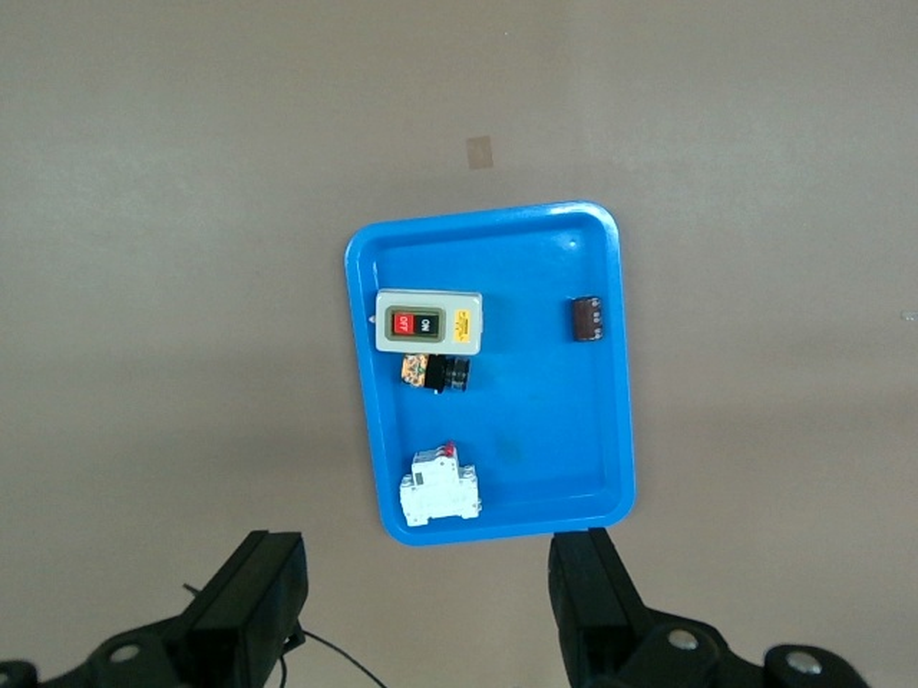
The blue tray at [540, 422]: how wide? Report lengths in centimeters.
26.1 cm
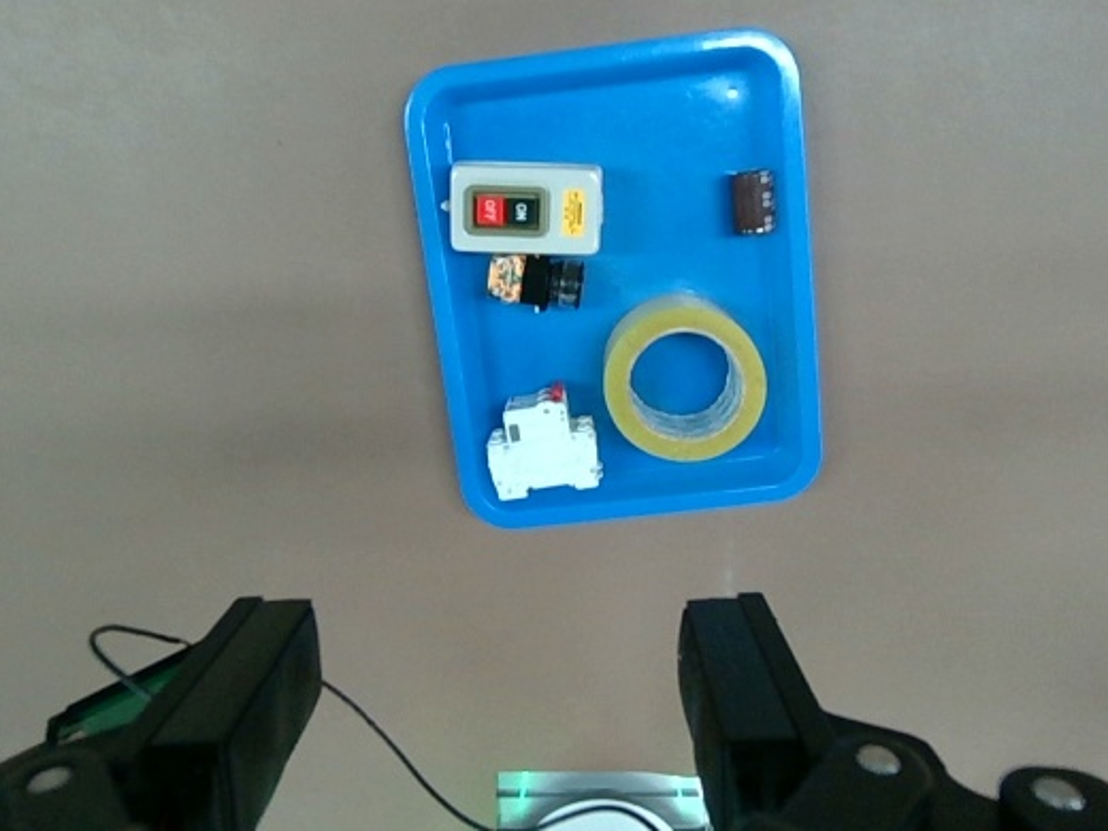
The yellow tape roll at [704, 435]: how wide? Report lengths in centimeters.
11.0 cm
